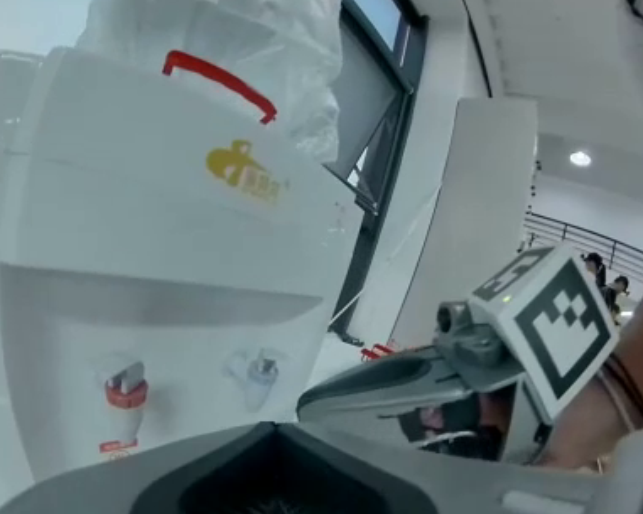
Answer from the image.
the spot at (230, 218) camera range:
147 mm.
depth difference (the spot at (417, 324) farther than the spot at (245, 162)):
1080 mm.
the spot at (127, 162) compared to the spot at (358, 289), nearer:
The spot at (127, 162).
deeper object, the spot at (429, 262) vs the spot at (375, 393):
The spot at (429, 262).
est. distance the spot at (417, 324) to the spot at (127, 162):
1320 mm.
